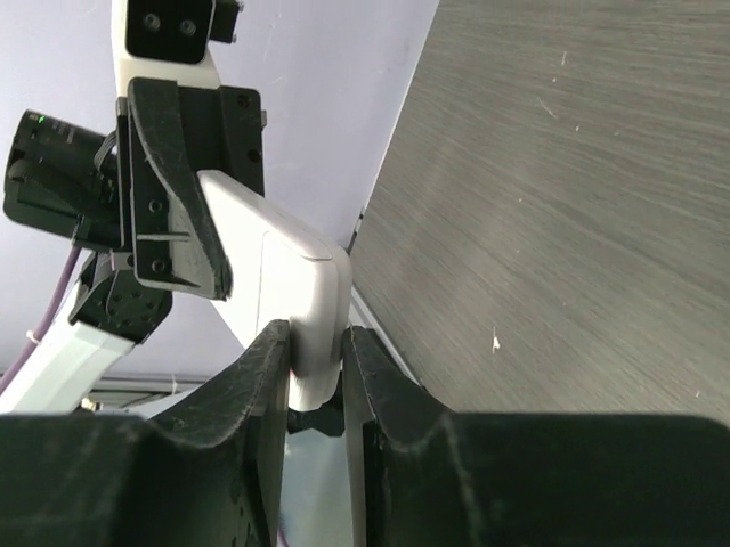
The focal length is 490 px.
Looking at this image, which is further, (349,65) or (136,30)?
(349,65)

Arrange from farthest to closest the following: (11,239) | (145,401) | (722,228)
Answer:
1. (145,401)
2. (11,239)
3. (722,228)

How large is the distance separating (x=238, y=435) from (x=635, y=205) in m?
0.35

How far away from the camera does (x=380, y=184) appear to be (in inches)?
26.59

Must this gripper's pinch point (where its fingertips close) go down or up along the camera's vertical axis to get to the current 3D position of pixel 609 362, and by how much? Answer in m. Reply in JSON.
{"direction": "down", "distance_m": 0.044}

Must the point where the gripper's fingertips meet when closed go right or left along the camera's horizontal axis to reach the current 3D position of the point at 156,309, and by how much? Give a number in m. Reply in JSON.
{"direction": "left", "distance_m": 0.139}

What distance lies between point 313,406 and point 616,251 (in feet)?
0.94

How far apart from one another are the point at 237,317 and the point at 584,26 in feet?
1.24

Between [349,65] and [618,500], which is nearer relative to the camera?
[618,500]

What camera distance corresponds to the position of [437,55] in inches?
23.09

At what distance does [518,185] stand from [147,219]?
32.6 cm

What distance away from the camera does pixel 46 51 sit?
54.0 cm

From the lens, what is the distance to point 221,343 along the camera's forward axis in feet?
2.71

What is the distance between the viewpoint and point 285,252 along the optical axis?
0.14m

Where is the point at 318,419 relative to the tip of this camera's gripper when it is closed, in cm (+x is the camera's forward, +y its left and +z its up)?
(34.4, 3.2, -13.0)

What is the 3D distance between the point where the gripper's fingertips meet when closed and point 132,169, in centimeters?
14.7

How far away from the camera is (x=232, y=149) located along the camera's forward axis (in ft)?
0.79

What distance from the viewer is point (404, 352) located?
1.880 feet

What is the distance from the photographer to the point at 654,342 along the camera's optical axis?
32.5 cm

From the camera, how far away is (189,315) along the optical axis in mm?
780

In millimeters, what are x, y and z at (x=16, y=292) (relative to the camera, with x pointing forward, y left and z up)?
(656, 493, -27)

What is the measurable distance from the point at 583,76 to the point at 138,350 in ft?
2.36

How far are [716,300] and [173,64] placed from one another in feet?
1.09

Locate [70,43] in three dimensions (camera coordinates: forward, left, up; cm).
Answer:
(54.5, 34.3, 26.8)

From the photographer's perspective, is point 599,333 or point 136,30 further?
point 599,333

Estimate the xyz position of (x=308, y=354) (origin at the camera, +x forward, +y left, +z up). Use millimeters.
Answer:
(141, 16, -23)

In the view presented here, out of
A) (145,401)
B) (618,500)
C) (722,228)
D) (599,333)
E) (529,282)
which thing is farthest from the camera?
(145,401)
